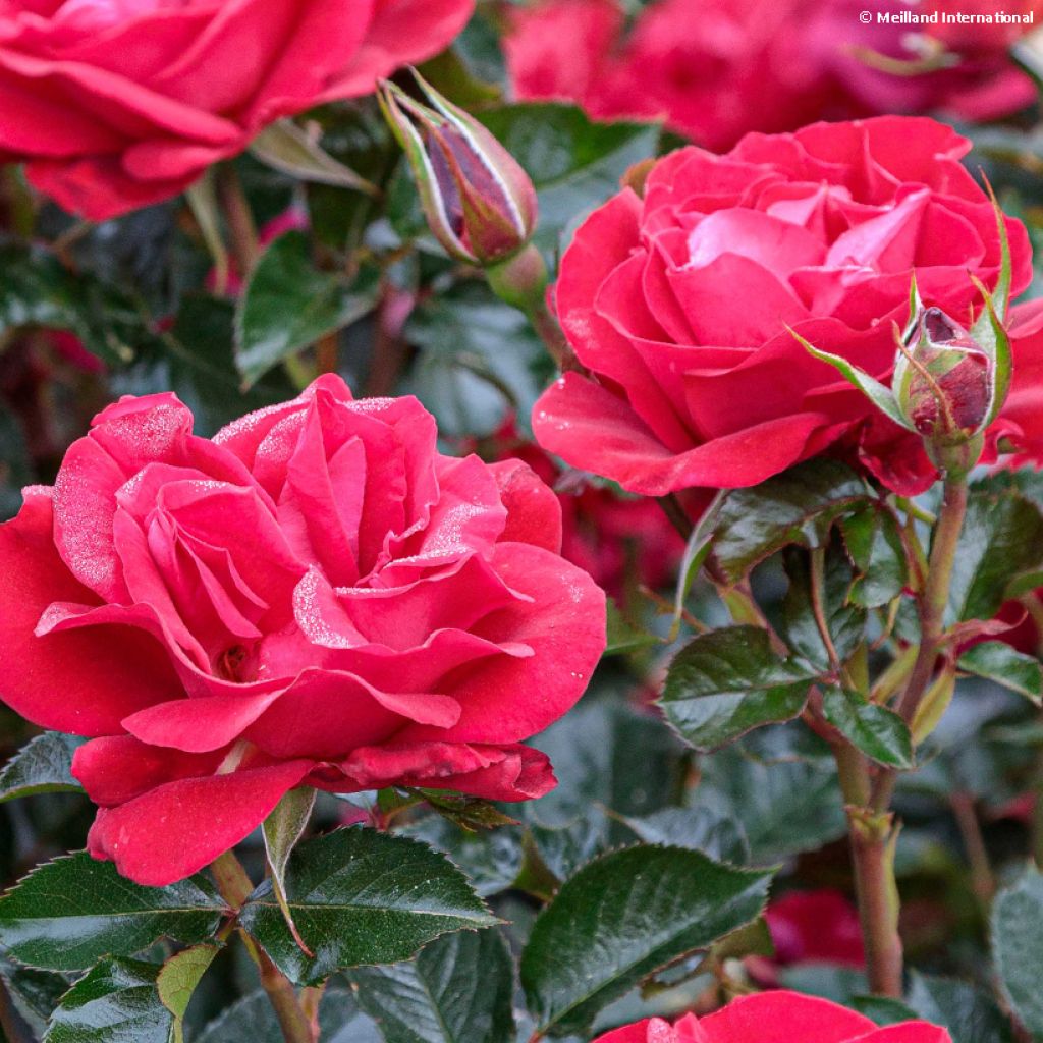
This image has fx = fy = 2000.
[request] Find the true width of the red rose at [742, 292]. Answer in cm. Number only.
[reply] 7.8
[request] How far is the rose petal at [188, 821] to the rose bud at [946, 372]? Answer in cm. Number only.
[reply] 12.0
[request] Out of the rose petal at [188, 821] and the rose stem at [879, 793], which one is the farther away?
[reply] rose stem
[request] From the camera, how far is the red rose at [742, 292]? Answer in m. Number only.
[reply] 0.299
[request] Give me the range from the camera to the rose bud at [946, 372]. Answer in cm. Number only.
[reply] 27.8
